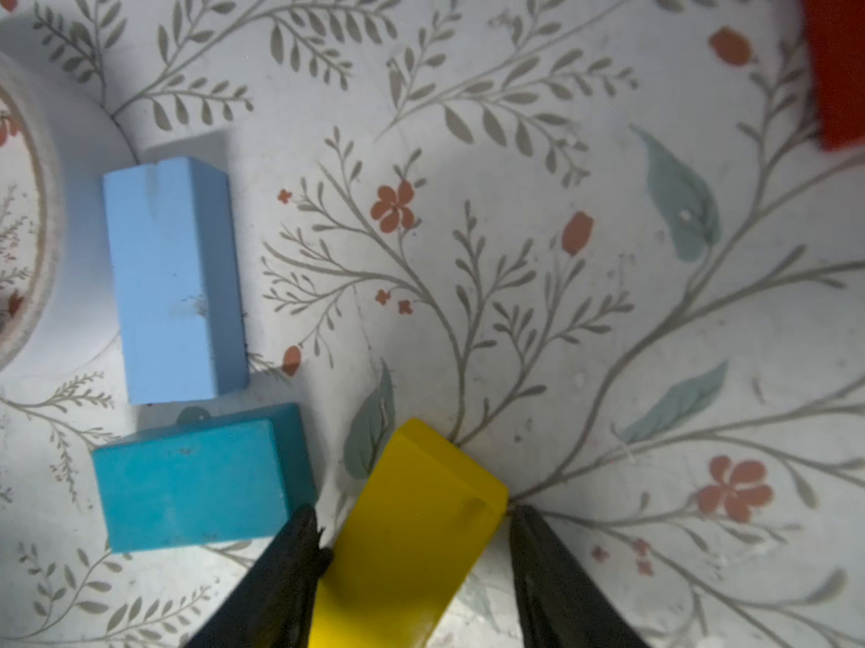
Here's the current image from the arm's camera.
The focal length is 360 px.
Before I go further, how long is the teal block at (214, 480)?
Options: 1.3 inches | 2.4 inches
2.4 inches
